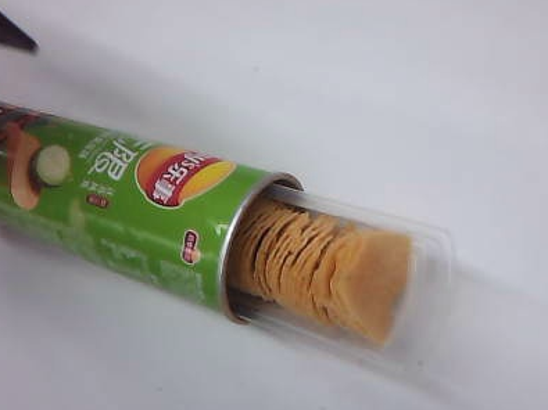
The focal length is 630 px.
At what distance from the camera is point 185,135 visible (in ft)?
1.201

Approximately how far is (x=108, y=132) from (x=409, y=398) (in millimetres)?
185

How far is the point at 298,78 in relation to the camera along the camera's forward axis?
1.147 ft

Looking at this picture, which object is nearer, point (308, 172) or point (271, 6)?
point (308, 172)

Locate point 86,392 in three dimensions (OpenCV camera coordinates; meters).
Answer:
(-0.096, 0.097, 0.334)

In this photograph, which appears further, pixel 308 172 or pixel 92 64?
pixel 92 64

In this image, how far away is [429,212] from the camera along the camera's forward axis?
11.63 inches

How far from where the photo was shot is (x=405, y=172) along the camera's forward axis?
307 mm

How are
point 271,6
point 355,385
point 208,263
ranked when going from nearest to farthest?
point 208,263, point 355,385, point 271,6

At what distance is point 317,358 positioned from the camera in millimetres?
293

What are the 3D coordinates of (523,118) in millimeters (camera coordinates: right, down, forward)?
(119, -41, 293)

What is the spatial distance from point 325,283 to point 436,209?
0.097 metres

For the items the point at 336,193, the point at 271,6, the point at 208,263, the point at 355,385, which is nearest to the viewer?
the point at 208,263

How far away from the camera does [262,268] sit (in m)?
0.238

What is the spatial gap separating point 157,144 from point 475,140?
0.150 metres

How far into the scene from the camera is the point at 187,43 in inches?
15.30

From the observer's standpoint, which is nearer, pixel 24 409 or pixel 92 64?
pixel 24 409

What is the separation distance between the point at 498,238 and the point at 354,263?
9.5cm

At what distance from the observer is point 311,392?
0.288 meters

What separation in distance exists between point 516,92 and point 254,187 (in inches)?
5.65

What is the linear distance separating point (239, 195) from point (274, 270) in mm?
33

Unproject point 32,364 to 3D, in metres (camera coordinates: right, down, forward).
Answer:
(-0.129, 0.086, 0.352)

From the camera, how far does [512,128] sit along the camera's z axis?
0.963 feet
